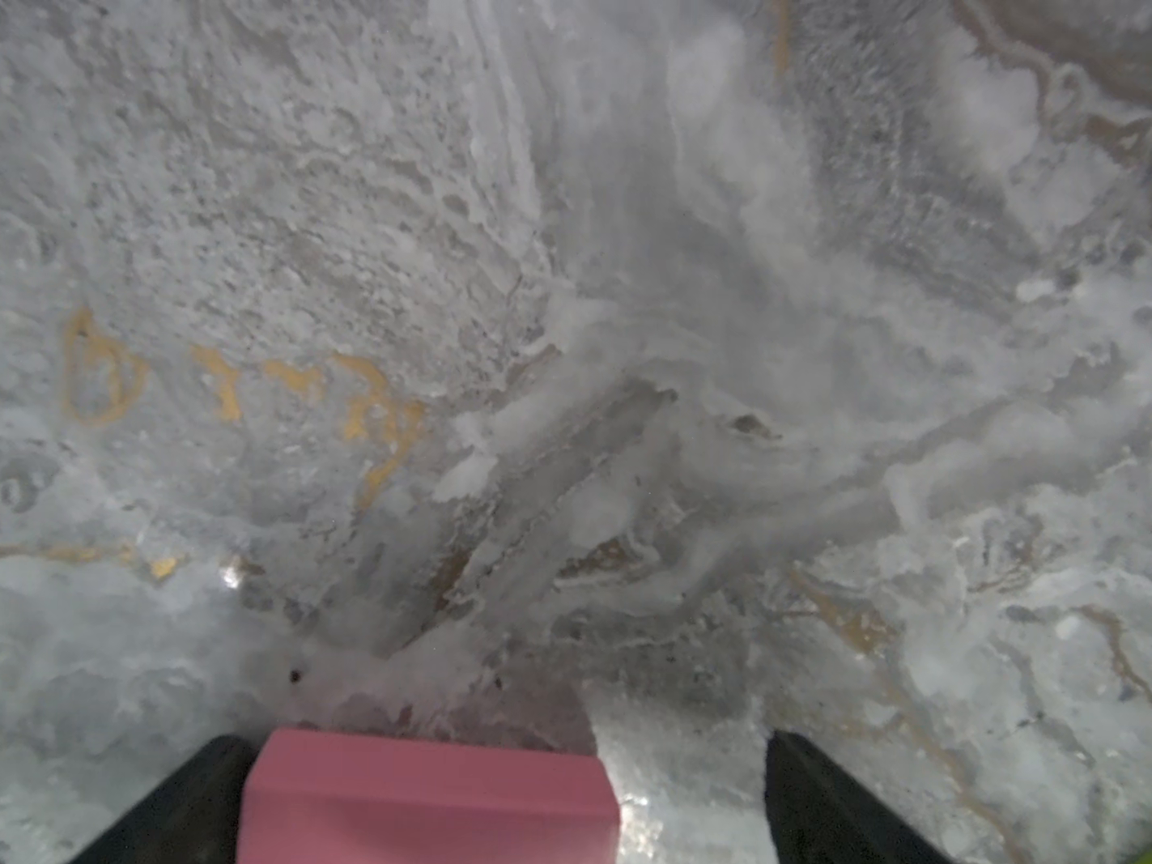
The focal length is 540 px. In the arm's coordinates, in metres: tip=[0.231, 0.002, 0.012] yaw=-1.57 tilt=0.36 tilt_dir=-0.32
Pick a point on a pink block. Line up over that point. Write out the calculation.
Pink block: at (413, 852)
Spot straight below the gripper: (512, 766)
Gap right in the image ≈ -0.017 m
Gap up in the image ≈ -0.005 m
Image right, in the arm's axes = (cos(yaw), sin(yaw)) = (cos(-1.57), sin(-1.57)) = (0.001, -1.000)
Image up, in the arm's axes = (-sin(yaw), cos(yaw)) = (1.000, 0.001)
Move = gap right · image right + gap up · image up = -0.017 · (0.001, -1.000) + (-0.005) · (1.000, 0.001) = (-0.005, 0.017) m
Goal = tip + move = (0.231, 0.002) + (-0.005, 0.017) = (0.226, 0.019) m
Distance to move = √((-0.005)² + 0.017²) = 0.018 m
Already lined up (within 0.02 m)? 0.018 < 0.02, so yes
